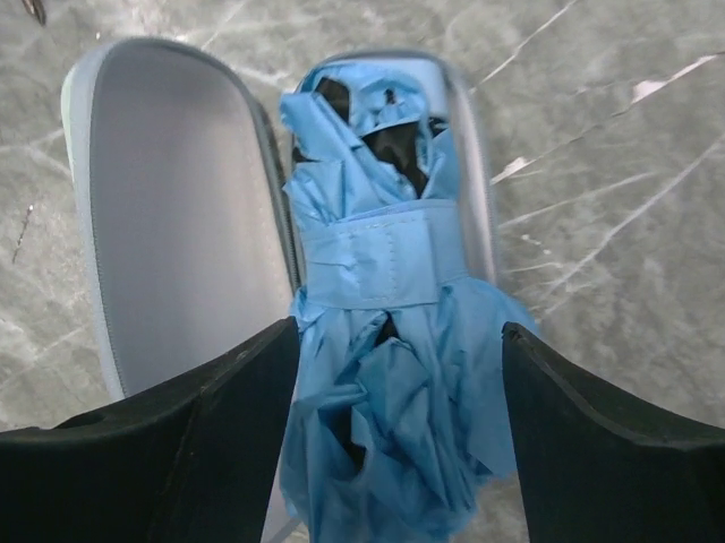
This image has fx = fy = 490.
From the lens, the umbrella seen at [381, 266] is about 16 centimetres away.
